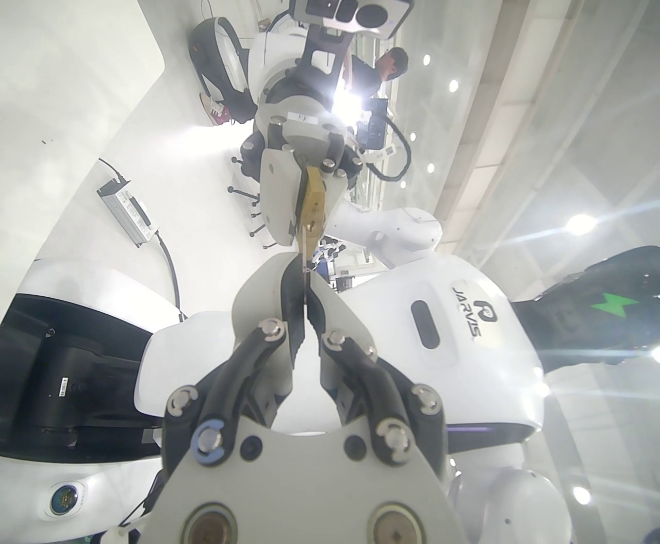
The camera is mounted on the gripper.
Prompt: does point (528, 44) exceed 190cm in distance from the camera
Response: yes

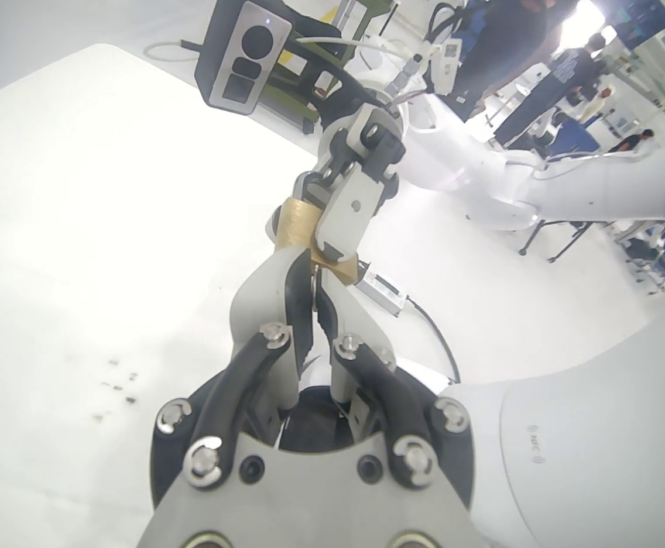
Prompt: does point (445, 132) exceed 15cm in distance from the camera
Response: yes

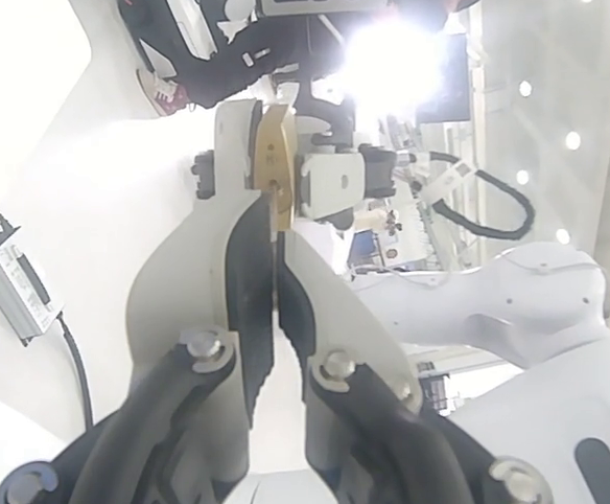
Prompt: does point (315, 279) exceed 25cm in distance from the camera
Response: no

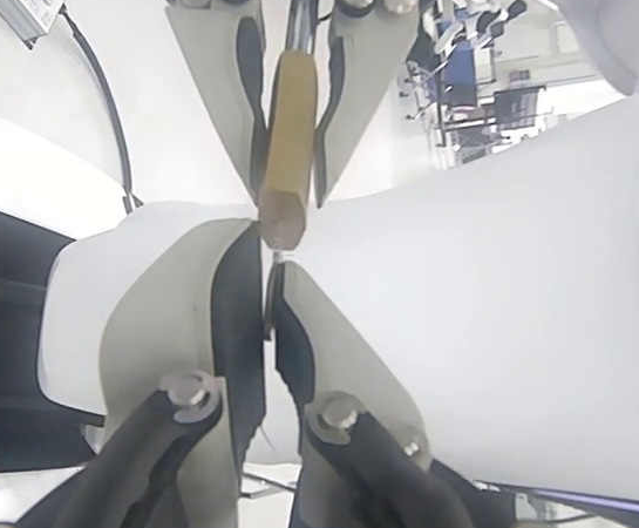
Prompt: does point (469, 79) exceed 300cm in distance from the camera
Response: yes

